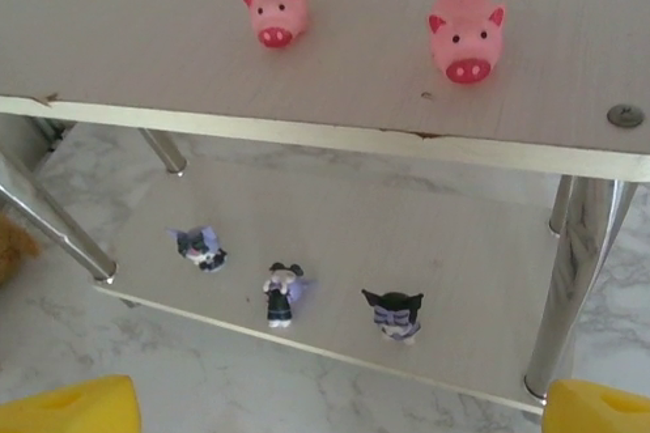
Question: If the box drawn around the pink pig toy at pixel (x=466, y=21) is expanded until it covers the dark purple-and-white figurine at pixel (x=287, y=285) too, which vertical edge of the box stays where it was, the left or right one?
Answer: right

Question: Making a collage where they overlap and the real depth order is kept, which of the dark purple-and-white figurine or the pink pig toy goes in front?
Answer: the pink pig toy

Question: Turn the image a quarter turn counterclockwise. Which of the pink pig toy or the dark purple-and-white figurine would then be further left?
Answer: the pink pig toy

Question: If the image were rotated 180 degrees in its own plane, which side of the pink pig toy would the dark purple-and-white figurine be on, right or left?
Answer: right

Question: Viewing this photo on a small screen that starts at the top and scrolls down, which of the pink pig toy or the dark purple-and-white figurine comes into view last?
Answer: the dark purple-and-white figurine

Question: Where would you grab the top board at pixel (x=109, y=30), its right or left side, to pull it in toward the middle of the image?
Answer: right

